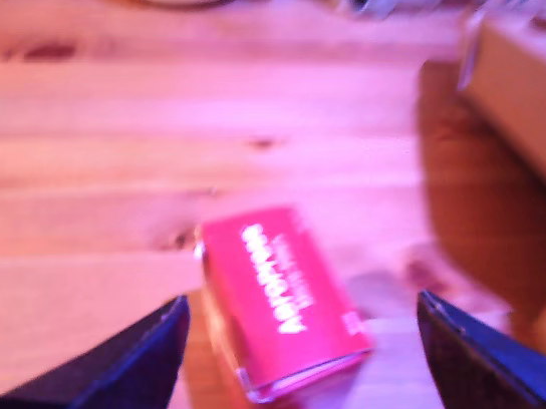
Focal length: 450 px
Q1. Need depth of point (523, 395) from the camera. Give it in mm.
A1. 76 millimeters.

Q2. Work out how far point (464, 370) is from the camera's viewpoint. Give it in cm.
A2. 9.7 centimeters.

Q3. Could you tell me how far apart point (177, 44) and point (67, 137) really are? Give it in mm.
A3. 134 millimeters.

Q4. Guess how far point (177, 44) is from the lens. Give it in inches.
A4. 14.8 inches.

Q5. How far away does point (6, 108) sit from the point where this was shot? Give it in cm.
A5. 30.5 centimeters.

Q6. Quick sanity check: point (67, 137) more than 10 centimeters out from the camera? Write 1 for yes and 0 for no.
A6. 1

